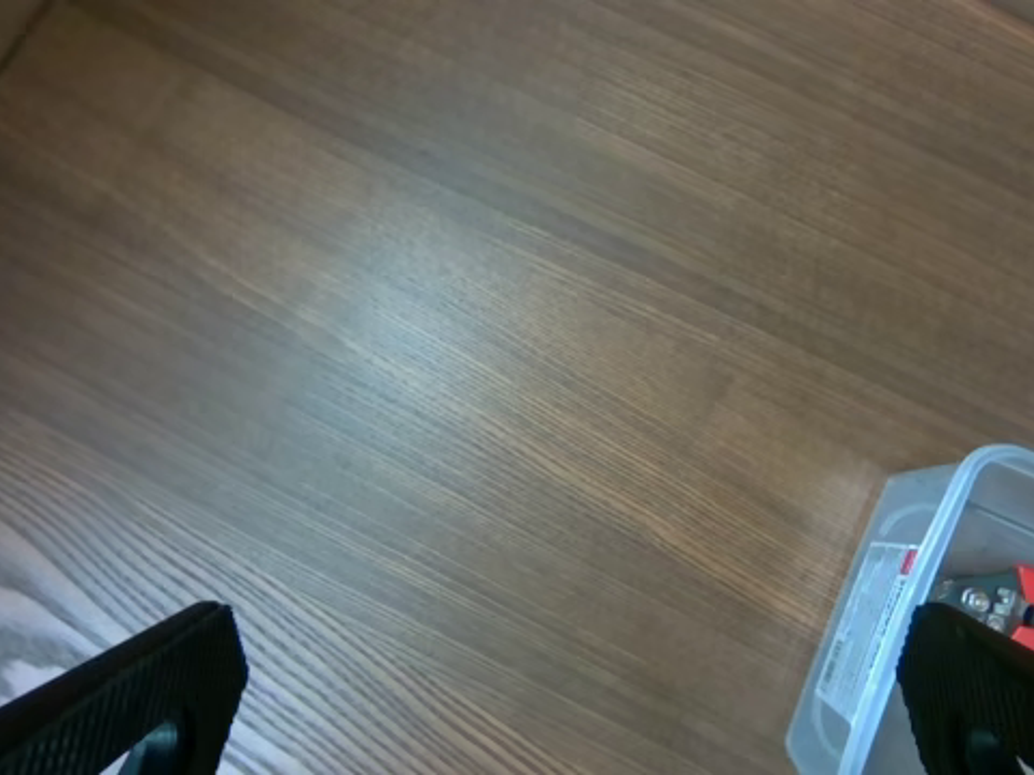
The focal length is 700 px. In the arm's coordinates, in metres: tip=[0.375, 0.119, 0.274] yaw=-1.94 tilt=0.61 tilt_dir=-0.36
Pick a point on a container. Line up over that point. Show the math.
Container: at (1004, 509)
Where the gripper would land: (579, 531)
Gap right in the image ≈ 0.228 m
Gap up in the image ≈ 0.013 m
Image right, in the arm's axes = (cos(yaw), sin(yaw)) = (cos(-1.94), sin(-1.94)) = (-0.361, -0.933)
Image up, in the arm's axes = (-sin(yaw), cos(yaw)) = (0.933, -0.361)
Move = gap right × image right + gap up × image up = 0.228 × (-0.361, -0.933) + 0.013 × (0.933, -0.361) = (-0.070, -0.217) m
New position = tip + move = (0.375, 0.119) + (-0.070, -0.217) = (0.305, -0.098) m
Distance to move = √((-0.070)² + (-0.217)²) = 0.228 m
Lined up to begin with (within 0.02 m)? 0.228 ≥ 0.02, so no
